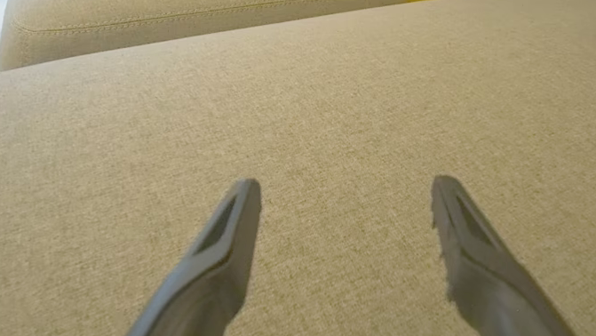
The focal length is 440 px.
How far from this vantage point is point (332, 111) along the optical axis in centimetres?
26.2

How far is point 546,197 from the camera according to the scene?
20.4 cm

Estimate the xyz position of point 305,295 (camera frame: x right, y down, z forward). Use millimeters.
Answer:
(3, 49, 169)

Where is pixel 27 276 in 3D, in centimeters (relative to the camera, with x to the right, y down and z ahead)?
(-10.5, 4.2, 18.0)

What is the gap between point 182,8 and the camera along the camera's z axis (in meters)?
0.55

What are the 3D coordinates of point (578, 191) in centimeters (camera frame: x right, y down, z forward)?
(14.3, 1.2, 20.8)

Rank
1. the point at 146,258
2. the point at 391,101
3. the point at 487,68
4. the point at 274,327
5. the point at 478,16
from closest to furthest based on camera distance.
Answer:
1. the point at 274,327
2. the point at 146,258
3. the point at 391,101
4. the point at 487,68
5. the point at 478,16

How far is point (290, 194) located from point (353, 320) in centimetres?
6.9

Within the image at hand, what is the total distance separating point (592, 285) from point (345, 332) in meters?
0.11

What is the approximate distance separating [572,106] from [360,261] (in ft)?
0.63

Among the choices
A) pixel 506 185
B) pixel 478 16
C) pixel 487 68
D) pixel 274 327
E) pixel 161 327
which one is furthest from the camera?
pixel 478 16

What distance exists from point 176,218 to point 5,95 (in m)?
0.19

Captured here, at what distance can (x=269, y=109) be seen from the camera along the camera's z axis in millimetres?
266

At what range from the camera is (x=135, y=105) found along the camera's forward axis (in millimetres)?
277

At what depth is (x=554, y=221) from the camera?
0.19m

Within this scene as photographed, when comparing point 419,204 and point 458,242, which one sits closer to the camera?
point 458,242

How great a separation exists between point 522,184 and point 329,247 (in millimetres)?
107

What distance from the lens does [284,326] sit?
16.1 cm

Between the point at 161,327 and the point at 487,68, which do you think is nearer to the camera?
the point at 161,327

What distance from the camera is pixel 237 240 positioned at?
8.7cm

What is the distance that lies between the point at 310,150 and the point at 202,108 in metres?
0.08

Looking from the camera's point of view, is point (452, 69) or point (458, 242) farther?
point (452, 69)

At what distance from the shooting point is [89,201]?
0.21 metres
